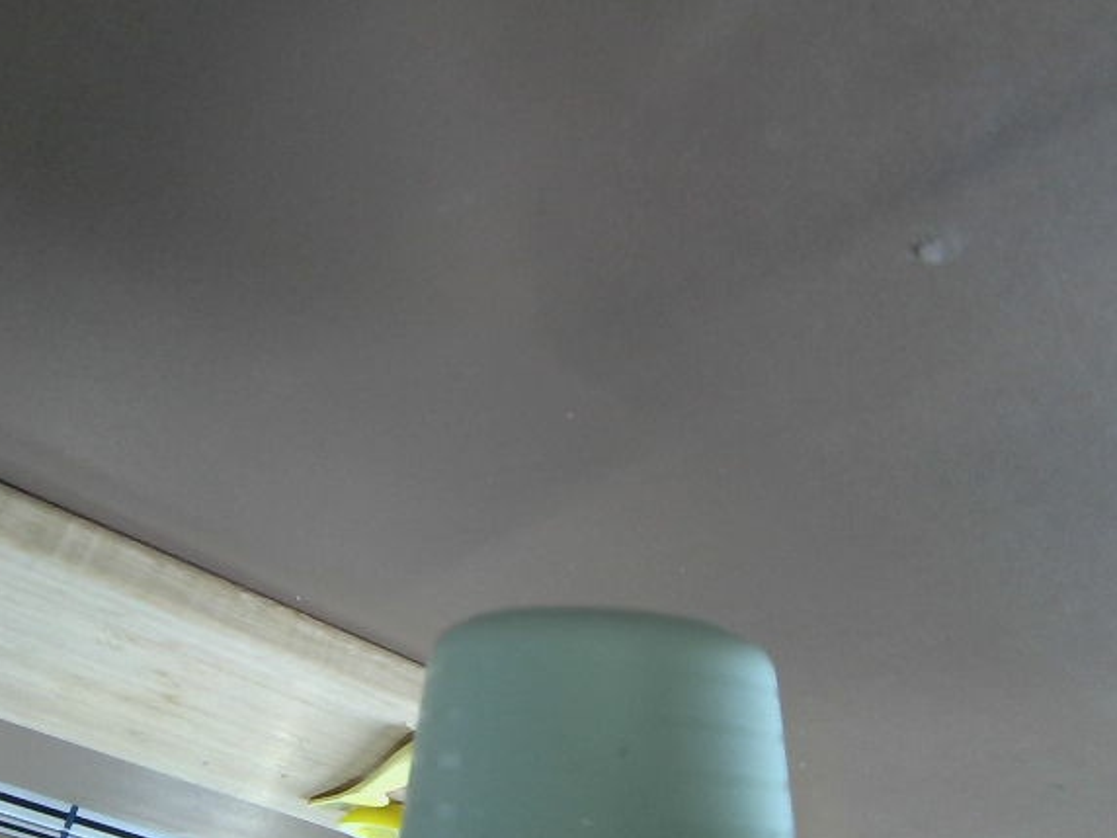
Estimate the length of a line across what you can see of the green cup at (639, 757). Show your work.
Actual span: about 5.3 cm
Opposite edges: (414, 757), (784, 757)
Span in the image = 784 - 414 = 370 px
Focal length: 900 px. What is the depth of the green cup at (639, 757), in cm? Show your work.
Distance from the camera = focal length * actual span / span in the image = 900 * 5.3 / 370 = 12.9 cm
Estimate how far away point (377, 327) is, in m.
0.186
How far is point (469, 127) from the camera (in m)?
0.143
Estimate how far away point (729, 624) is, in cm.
26.9
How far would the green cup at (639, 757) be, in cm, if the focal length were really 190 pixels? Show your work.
Distance from the camera = focal length * actual span / span in the image = 190 * 5.3 / 370 = 2.7 cm
